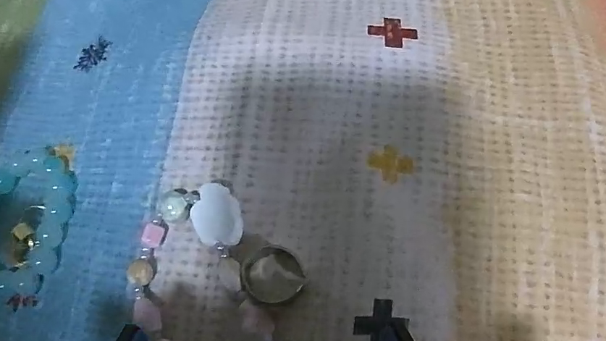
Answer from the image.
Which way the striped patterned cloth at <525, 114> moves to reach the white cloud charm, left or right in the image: left.
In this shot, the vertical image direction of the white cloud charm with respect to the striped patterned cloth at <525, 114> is down.
